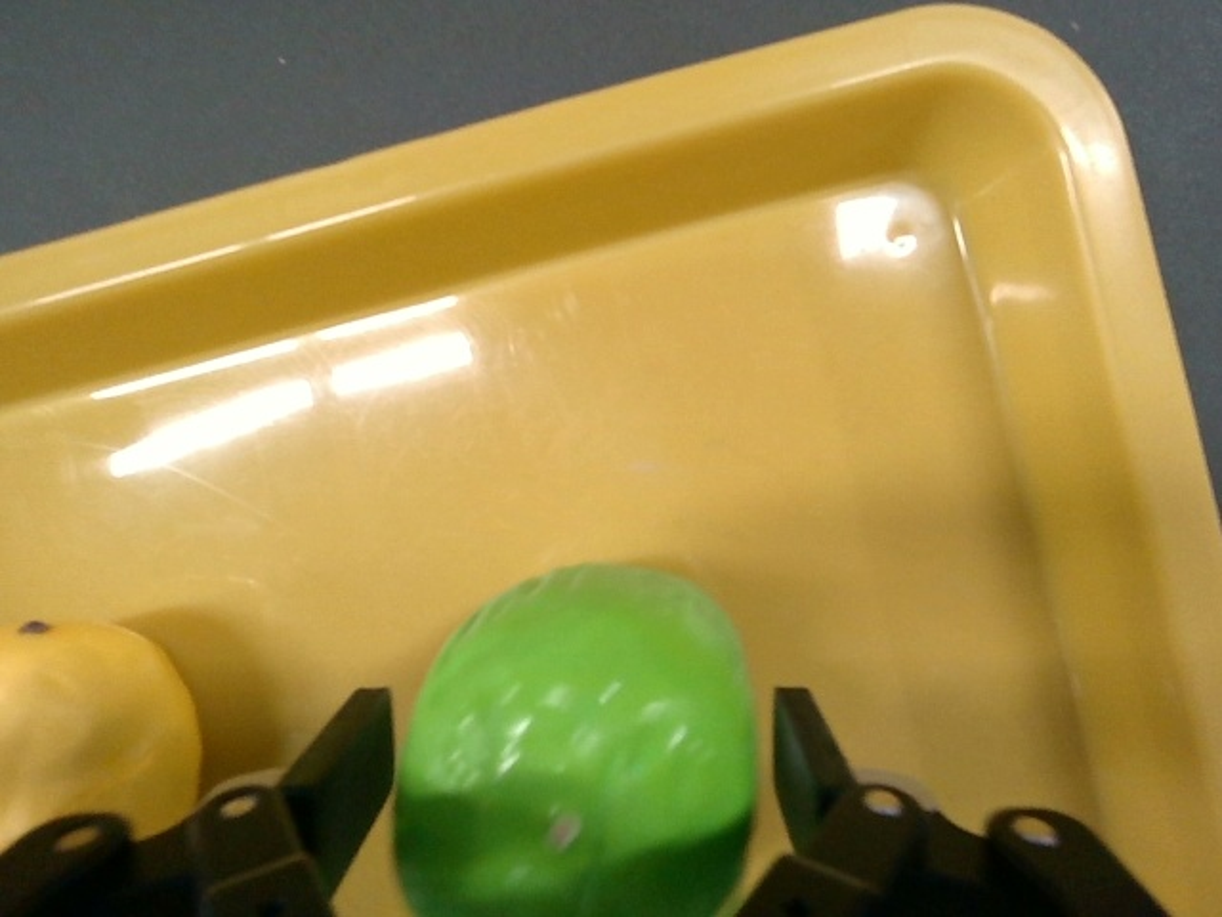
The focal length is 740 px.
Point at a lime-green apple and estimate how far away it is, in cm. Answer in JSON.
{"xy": [573, 774], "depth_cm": 12.0}
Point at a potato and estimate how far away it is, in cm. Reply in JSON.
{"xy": [79, 717], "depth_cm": 14.4}
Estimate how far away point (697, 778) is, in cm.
12.4
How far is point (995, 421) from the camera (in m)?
0.179
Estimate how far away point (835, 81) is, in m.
0.155
